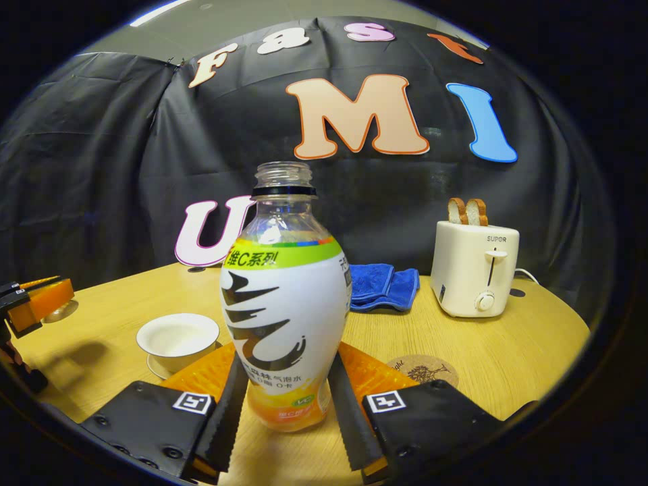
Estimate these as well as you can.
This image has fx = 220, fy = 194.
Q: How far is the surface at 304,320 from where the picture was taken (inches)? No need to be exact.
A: 3 in
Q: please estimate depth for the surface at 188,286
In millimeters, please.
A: 456 mm
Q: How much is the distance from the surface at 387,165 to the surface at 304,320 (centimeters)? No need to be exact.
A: 59 cm
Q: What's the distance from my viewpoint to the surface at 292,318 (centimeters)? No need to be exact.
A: 8 cm
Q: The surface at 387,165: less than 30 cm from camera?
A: Nope
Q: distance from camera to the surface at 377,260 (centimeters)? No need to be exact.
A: 63 cm
